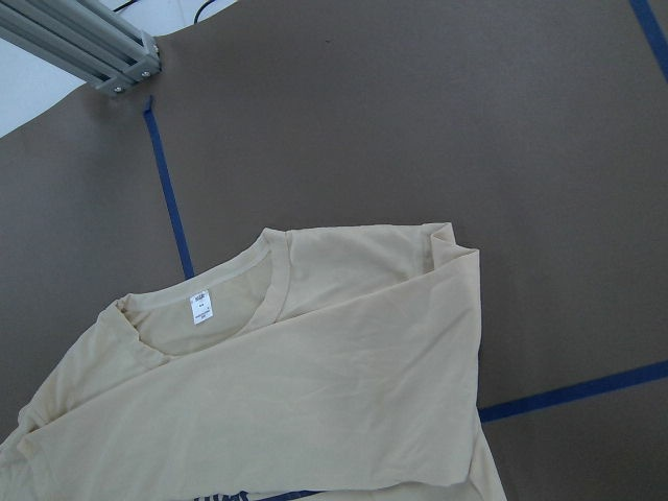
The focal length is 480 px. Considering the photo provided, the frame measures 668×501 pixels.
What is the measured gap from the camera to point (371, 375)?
36.5 cm

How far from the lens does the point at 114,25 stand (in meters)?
0.404

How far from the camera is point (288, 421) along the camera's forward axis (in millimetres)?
381

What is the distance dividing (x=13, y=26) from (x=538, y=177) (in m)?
0.404

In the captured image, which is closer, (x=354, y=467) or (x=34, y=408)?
(x=354, y=467)

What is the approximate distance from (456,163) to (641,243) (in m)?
0.135

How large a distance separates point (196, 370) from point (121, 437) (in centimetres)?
9.9

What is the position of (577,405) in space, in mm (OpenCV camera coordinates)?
(162, 105, 322)

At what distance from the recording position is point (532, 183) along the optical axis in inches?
13.59

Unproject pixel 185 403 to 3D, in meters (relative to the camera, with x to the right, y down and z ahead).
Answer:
(-0.129, 0.133, 0.415)

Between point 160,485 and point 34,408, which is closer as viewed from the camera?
point 160,485

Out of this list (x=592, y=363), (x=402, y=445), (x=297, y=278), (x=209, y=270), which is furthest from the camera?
(x=209, y=270)

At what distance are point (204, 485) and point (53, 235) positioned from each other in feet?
0.952

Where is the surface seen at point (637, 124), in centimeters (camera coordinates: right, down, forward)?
(20.5, -8.4, 32.6)

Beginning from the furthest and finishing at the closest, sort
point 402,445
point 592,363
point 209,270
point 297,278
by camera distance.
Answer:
point 209,270, point 297,278, point 402,445, point 592,363

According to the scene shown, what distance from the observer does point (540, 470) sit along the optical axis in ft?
1.069

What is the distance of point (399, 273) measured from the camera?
0.366 metres

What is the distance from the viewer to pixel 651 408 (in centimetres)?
30.9

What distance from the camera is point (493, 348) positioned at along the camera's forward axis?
0.343 meters

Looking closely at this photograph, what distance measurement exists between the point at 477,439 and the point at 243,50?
37.5 cm

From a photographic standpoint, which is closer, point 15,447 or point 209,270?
point 209,270

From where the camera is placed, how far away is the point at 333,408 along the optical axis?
0.371 m

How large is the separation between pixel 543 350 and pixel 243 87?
1.073 ft
